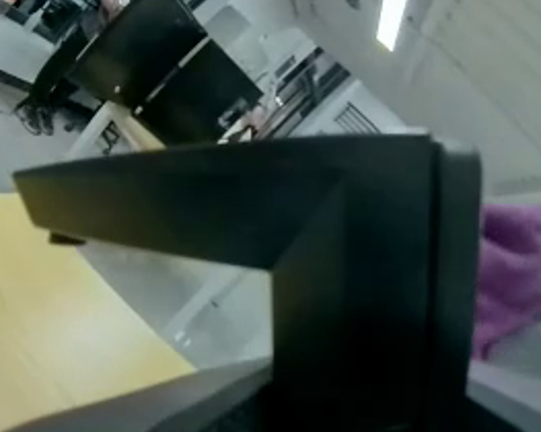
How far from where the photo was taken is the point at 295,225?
7.3 cm

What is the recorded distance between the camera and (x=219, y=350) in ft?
5.695

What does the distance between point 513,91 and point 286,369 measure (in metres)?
2.860

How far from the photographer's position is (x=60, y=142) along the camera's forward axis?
2203mm

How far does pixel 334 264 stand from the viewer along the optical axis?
69mm

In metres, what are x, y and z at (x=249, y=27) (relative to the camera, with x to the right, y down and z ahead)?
(-0.278, -1.937, 2.969)

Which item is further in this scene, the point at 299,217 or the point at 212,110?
the point at 212,110

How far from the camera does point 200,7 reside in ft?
9.859

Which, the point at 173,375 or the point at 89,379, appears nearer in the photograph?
the point at 89,379

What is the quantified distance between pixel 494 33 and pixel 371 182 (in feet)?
8.428

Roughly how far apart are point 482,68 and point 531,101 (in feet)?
1.659

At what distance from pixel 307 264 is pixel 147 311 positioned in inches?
67.22

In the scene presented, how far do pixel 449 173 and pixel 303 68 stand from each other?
5080 mm

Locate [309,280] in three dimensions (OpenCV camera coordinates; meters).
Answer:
(0.009, 0.015, 0.072)

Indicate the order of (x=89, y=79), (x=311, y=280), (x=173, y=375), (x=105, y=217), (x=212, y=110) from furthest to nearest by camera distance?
(x=212, y=110)
(x=89, y=79)
(x=173, y=375)
(x=105, y=217)
(x=311, y=280)

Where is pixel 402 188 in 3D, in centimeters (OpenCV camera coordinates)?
(2.8, -0.6, 6.3)

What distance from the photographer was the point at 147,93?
4.081ft

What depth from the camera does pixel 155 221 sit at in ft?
0.314

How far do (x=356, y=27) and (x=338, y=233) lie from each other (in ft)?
13.319

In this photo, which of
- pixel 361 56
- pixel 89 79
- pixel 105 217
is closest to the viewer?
pixel 105 217

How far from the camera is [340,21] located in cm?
349.2

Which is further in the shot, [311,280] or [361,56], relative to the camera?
[361,56]

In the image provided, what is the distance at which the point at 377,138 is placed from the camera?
0.212ft
